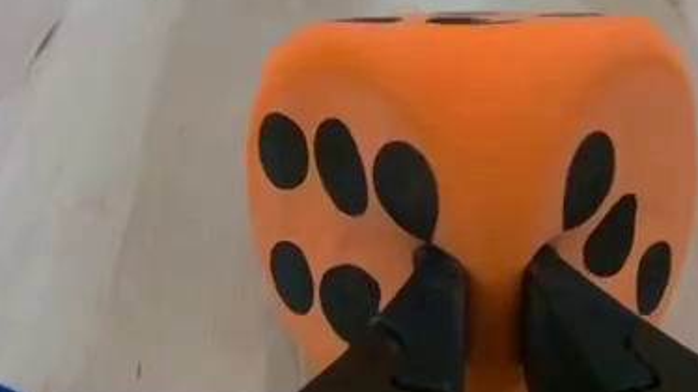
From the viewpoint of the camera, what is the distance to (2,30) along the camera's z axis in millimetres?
277

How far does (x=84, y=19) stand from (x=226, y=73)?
0.07m

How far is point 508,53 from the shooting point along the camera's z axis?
89 millimetres

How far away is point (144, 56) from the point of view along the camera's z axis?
0.862 feet

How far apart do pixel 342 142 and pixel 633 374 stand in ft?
0.20

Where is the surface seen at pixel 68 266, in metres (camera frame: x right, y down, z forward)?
(-0.084, 0.021, 0.200)

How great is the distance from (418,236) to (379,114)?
0.02 m

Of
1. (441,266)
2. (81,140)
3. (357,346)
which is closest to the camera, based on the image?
(357,346)

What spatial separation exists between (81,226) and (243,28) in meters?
0.11

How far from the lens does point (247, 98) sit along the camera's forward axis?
9.63 inches

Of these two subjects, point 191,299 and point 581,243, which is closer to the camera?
point 581,243

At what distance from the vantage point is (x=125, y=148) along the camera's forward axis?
0.23 metres

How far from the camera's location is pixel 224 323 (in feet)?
0.60

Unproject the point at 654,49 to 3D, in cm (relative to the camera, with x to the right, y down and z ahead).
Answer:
(5.1, -2.5, 9.6)

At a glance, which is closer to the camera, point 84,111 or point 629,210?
point 629,210

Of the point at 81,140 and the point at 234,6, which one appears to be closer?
the point at 81,140

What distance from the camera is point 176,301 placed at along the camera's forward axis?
0.19m

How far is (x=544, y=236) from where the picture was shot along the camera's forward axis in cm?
9.1

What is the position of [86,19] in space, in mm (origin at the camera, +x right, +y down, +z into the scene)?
(-112, -77, 280)

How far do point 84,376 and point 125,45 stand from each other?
145 millimetres

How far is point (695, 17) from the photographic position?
26.9 cm

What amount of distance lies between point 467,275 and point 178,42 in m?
0.21

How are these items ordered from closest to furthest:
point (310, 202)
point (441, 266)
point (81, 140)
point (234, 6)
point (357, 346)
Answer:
point (357, 346)
point (441, 266)
point (310, 202)
point (81, 140)
point (234, 6)
